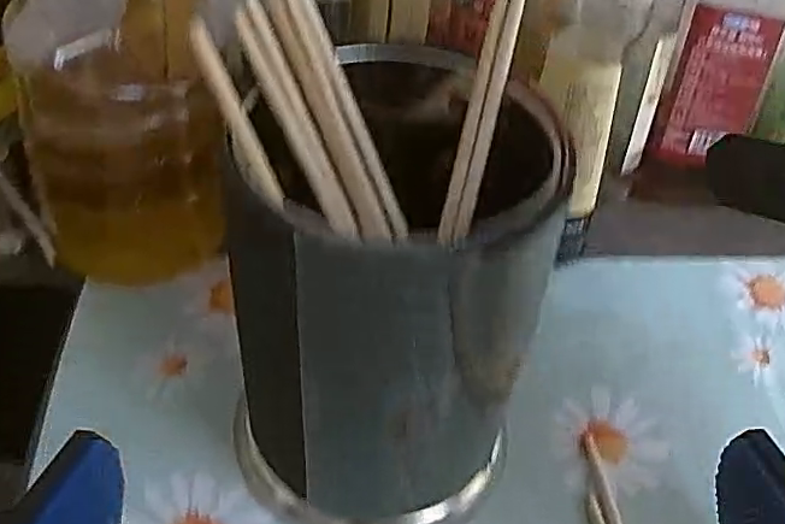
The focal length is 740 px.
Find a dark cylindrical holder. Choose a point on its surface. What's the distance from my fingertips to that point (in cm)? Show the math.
Where the fingertips would meet: at (413, 422), depth ≈ 13.1 cm
Dark cylindrical holder: at (381, 357), depth ≈ 20.8 cm
Ahead = object depth - fingertip depth = 20.8 - 13.1 = 7.7 cm
Right of the fingertips ≈ -0.9 cm
Down from the fingertips ≈ 0.1 cm
Total distance = sqrt(ahead^2 + right^2 + down^2) = sqrt(7.7^2 + (-0.9)^2 + 0.1^2) = 7.8 cm
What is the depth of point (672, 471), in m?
0.317
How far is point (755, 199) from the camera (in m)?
0.166
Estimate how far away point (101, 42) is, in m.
0.297
